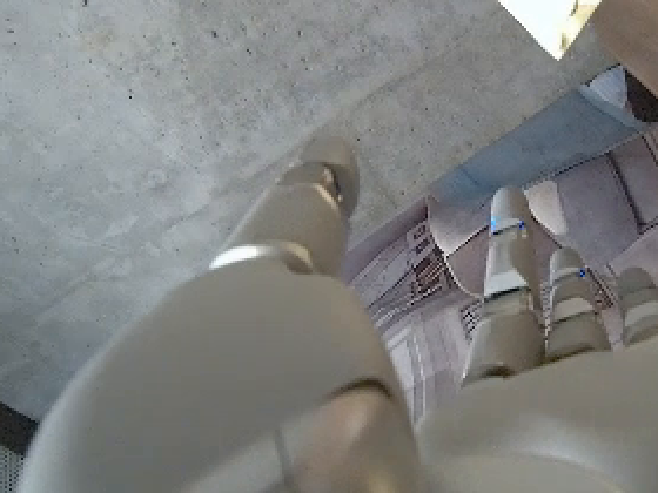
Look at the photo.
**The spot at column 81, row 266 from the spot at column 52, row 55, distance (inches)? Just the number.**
16.1

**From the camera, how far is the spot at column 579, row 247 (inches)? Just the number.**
25.8

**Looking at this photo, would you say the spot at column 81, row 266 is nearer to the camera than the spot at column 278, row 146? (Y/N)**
N

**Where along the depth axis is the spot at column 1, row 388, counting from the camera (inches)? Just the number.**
57.3

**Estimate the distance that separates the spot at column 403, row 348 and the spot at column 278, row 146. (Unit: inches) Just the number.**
18.5

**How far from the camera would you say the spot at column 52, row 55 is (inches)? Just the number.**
39.7

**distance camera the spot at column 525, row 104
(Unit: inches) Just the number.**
37.6

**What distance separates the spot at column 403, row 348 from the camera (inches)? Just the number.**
30.2

